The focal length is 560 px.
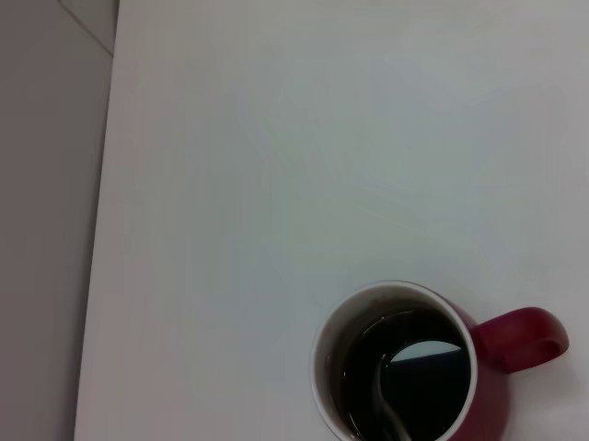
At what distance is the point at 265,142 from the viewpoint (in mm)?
452

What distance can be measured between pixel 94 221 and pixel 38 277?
0.086 metres

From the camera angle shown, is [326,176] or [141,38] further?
[141,38]

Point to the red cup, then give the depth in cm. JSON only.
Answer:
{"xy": [493, 395], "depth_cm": 27.0}

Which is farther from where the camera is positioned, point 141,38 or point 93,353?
point 141,38

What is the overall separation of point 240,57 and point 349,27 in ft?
0.334

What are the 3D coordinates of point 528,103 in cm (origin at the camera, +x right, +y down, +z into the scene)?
(15.7, -7.9, 37.1)

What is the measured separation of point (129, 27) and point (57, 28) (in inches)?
3.74

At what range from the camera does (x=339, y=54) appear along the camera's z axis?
0.457 m

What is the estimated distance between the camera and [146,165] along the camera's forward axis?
1.639ft

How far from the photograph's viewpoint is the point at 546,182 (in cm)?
34.4

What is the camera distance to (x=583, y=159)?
1.117 feet

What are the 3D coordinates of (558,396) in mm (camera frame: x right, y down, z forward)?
(141, 91, 297)

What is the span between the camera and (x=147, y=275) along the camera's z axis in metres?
0.449

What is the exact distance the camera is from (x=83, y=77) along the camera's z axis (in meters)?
0.535

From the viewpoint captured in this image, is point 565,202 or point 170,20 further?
point 170,20

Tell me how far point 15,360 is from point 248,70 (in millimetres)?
296

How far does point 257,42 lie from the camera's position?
50.4 cm
